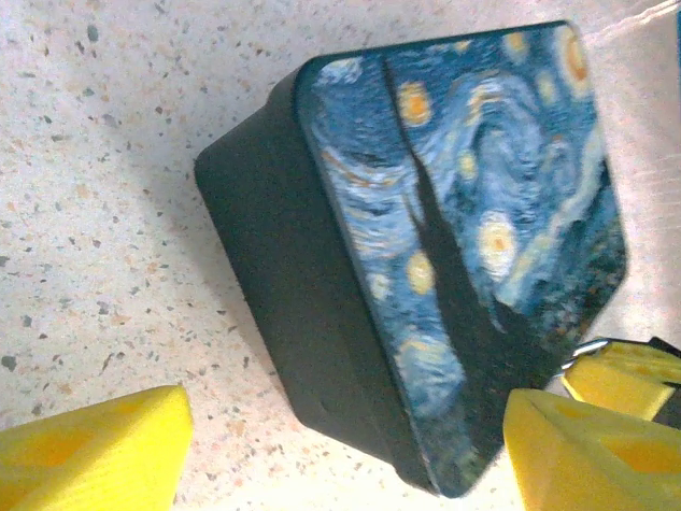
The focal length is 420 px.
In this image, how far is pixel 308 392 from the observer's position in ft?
0.50

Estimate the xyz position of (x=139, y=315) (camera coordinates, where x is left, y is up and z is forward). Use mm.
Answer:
(67, -20, 139)

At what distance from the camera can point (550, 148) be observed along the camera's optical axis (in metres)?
0.17

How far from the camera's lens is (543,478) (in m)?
0.08

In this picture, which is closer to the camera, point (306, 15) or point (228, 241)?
point (228, 241)

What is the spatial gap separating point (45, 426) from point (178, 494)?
0.294ft

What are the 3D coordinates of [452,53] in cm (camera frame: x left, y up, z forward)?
(-3.5, 6.3, 12.9)

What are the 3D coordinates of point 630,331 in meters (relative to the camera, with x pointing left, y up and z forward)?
(-0.290, -0.076, 0.413)

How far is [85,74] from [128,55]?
1.6 centimetres

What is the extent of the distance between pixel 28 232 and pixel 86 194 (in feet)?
0.07

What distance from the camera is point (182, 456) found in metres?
0.09

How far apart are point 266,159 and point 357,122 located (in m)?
0.03

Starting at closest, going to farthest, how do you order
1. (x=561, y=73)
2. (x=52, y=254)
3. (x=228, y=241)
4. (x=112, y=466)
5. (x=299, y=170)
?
(x=112, y=466) → (x=299, y=170) → (x=52, y=254) → (x=228, y=241) → (x=561, y=73)

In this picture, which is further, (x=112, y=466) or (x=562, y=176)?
(x=562, y=176)

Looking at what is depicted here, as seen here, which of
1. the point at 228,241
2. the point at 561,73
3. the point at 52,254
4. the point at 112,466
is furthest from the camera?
the point at 561,73

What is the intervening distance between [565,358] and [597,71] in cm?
36.3

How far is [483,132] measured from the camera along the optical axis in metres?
0.14

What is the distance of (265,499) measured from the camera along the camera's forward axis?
16.2 cm

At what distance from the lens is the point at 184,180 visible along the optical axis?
15.2 centimetres

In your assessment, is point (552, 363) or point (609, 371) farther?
point (609, 371)

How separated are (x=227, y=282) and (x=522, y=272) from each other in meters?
0.11

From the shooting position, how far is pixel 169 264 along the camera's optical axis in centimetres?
14.6

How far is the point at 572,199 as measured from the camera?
17.6 centimetres
